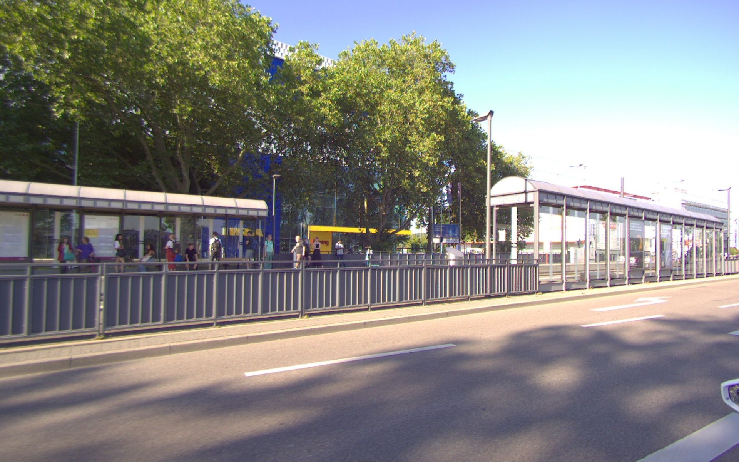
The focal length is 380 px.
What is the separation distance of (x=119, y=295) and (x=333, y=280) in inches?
128

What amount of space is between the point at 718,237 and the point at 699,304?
14491 mm

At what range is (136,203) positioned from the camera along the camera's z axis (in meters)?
14.5

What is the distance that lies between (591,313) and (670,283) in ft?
31.0

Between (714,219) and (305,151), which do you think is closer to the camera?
(714,219)

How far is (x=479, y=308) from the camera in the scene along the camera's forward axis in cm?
826

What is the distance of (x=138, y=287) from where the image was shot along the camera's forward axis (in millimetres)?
5228

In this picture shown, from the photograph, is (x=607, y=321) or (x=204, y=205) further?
(x=204, y=205)

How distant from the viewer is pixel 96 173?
23304 millimetres

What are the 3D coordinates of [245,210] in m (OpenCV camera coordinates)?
(-5.62, -1.01, 16.76)

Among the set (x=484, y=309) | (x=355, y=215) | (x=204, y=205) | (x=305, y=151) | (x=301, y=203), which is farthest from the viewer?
(x=355, y=215)

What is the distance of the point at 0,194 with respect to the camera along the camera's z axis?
12.4 meters

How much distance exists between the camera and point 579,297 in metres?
10.3

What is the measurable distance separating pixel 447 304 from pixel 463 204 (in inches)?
1754

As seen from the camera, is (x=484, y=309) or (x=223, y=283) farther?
(x=484, y=309)

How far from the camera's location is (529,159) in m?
56.0

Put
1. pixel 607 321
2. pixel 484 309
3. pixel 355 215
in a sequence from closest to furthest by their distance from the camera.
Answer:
1. pixel 607 321
2. pixel 484 309
3. pixel 355 215

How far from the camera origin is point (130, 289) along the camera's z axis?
519 centimetres

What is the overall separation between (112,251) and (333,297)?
41.8 feet

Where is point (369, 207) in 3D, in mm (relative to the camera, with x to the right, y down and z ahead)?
(-350, -2772, 41787)

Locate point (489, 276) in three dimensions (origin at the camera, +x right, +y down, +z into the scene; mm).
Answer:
(2908, 1025, 9454)

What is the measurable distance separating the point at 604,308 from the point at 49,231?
60.8 feet

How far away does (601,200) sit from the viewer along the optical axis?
507 inches
